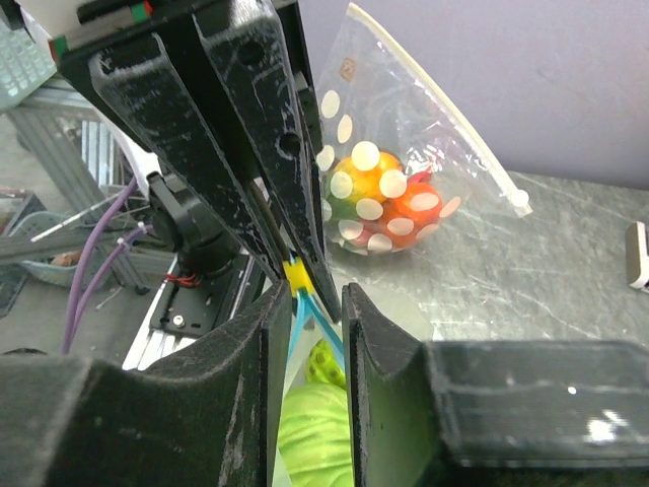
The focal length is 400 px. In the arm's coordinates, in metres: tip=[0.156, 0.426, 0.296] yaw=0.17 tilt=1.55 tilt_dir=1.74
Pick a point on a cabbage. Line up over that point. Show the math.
Cabbage: pixel (314, 443)
Spot straight below the gripper: (322, 305)
Offset right in the picture ≈ 0.000 m
Offset up in the picture ≈ -0.033 m
Picture right, in the arm's axes = (cos(yaw), sin(yaw)) = (cos(0.17), sin(0.17)) = (0.986, 0.169)
Picture up, in the arm's axes = (-sin(yaw), cos(yaw)) = (-0.169, 0.986)
Move = offset right × picture right + offset up × picture up = 0.000 × (0.986, 0.169) + (-0.033) × (-0.169, 0.986) = (0.006, -0.033) m
New position = tip + move = (0.156, 0.426) + (0.006, -0.033) = (0.162, 0.393) m
Length of the move = √(0.006² + (-0.033)²) = 0.034 m
Lined up already (within 0.02 m)? 0.034 ≥ 0.02, so no
